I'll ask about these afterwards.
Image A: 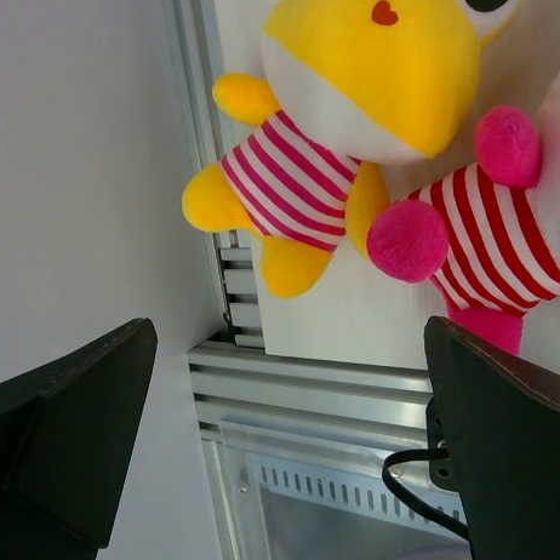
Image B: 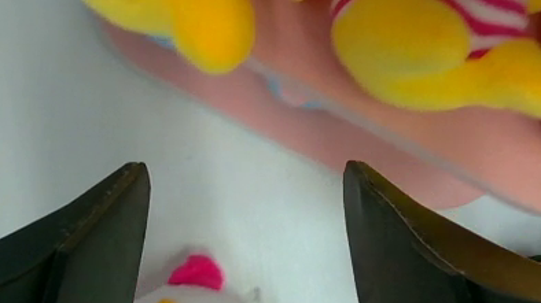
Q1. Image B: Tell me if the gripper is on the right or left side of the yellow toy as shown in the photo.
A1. left

